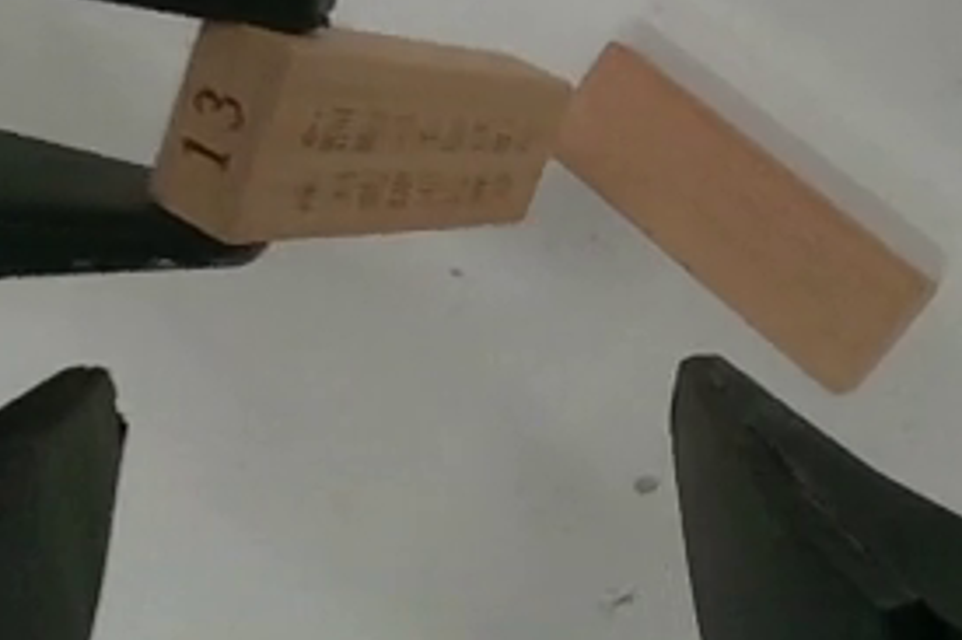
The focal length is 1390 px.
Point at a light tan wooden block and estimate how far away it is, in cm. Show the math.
Location: (309, 134)
Endpoints: (356, 232), (367, 36)
Size in pixels = sqrt((367 - 356)^2 + (232 - 36)^2) = 196 px
Physical size: about 2.6 cm
Distance from the camera = focal length * physical size / size in pixels = 1390 * 2.6 / 196 = 18.4 cm
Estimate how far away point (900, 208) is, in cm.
29.3
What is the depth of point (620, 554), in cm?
31.8
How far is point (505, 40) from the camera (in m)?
0.345
